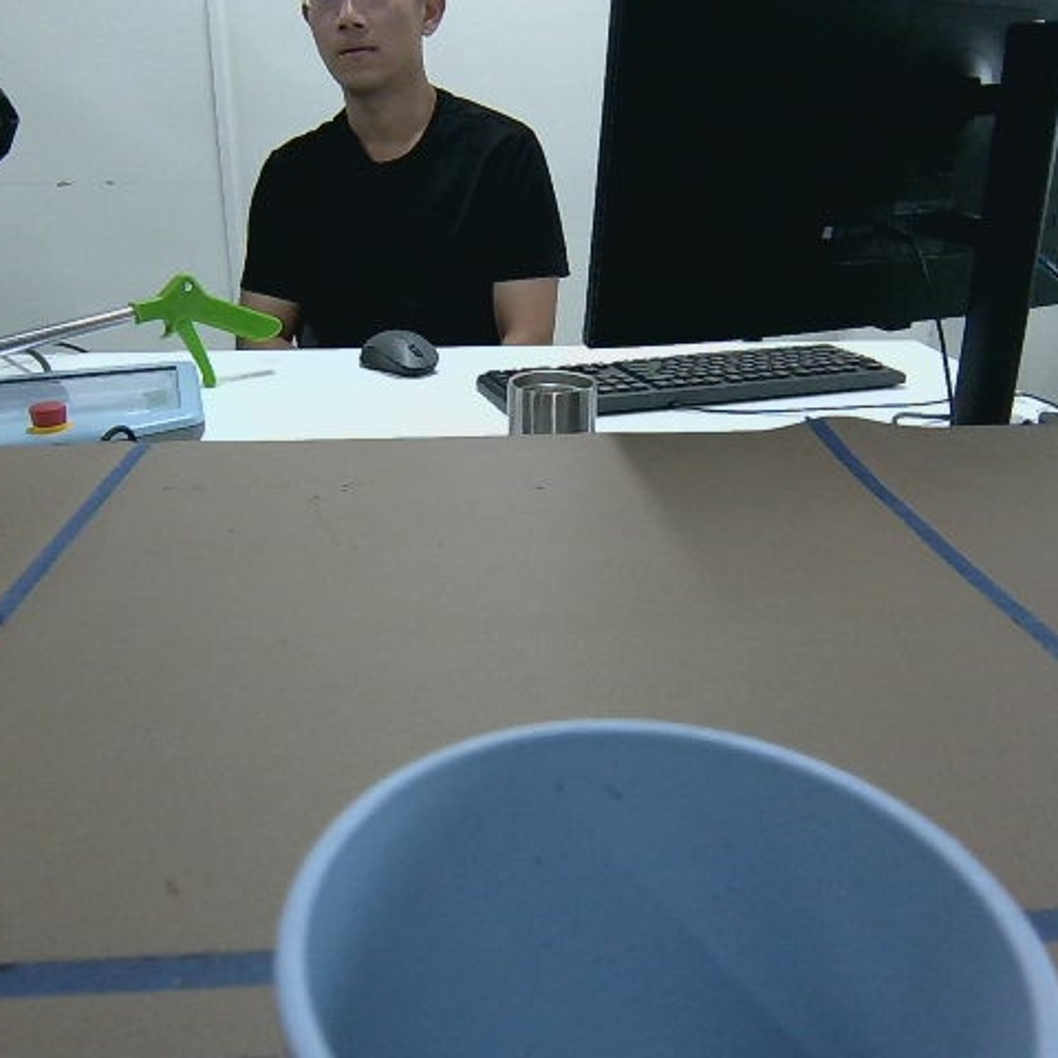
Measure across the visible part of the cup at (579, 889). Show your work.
Real size ≈ 8.6 cm
Endpoints: (292, 889), (1001, 889)
Size in pixels = 1001 - 292 = 709 px
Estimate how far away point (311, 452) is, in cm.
58.1
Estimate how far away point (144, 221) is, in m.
2.357
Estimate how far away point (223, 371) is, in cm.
116.6
